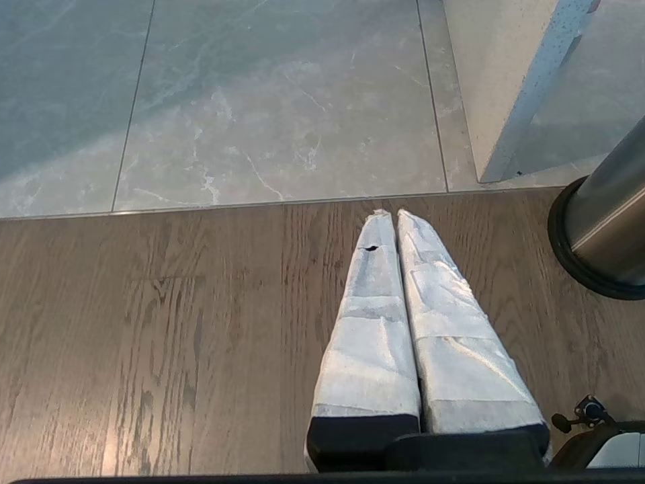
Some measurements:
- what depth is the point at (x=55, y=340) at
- 72.6 centimeters or so.
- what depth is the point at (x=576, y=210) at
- 66.9 centimeters or so.
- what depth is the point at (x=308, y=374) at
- 66.9 centimeters or so.
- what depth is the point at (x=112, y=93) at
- 94.0 centimeters or so.
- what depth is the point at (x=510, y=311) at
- 68.3 centimeters or so.
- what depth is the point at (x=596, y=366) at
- 63.6 centimeters or so.
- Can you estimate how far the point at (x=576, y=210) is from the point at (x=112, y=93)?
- Just about 91.9 centimeters.
